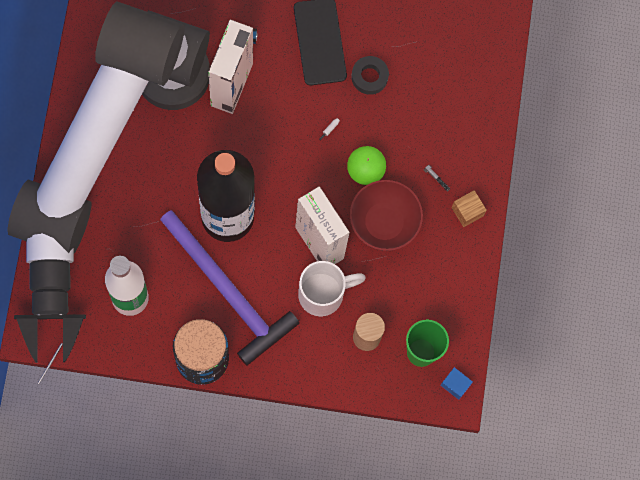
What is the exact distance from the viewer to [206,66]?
2.92 metres

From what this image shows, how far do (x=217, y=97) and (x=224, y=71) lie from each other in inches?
4.46

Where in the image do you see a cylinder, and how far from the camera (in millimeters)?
[368, 331], 2765 millimeters

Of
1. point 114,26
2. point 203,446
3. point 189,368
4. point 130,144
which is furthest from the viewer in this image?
point 203,446

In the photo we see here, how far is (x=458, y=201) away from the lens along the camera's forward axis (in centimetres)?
287.1

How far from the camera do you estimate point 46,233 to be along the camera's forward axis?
8.945 feet

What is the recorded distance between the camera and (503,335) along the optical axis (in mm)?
3513

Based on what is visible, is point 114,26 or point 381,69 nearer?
point 114,26

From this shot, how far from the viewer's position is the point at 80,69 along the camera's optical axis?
294.3 cm

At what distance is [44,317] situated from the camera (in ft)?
8.99

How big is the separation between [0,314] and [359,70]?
865mm

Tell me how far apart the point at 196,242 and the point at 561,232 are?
999 mm

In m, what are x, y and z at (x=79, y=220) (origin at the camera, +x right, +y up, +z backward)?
(-0.378, 0.031, -2.735)

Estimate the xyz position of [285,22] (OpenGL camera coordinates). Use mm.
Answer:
(-59, 372, -2978)

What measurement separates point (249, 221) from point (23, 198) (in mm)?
366

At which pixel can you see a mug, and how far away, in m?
(324, 287), 2.863 m

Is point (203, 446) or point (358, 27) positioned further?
point (203, 446)

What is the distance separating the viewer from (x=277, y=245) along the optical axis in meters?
2.88

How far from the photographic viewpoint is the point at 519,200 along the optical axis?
141.08 inches
